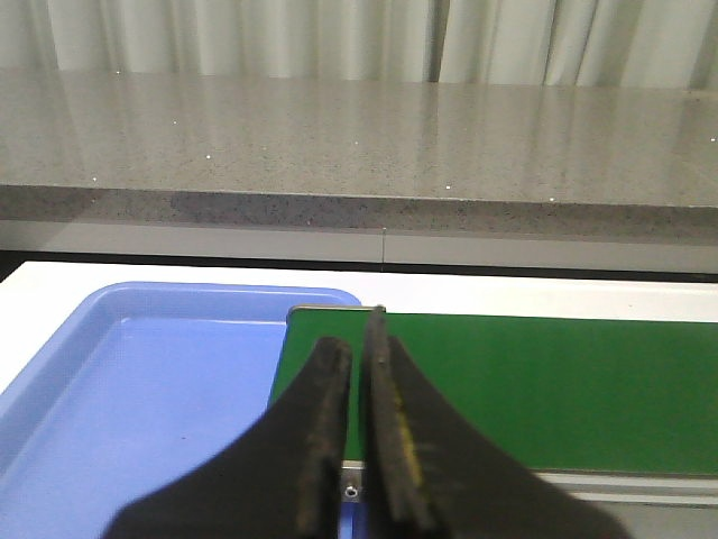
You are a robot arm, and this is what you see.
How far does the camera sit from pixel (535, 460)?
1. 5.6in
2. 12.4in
2. 12.4in
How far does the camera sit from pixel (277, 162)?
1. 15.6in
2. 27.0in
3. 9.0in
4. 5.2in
2. 27.0in
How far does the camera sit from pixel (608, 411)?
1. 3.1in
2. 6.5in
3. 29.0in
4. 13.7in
4. 13.7in
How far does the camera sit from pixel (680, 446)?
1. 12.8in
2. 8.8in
1. 12.8in
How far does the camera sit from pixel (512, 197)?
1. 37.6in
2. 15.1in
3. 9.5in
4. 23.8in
4. 23.8in
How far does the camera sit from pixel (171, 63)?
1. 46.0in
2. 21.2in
1. 46.0in
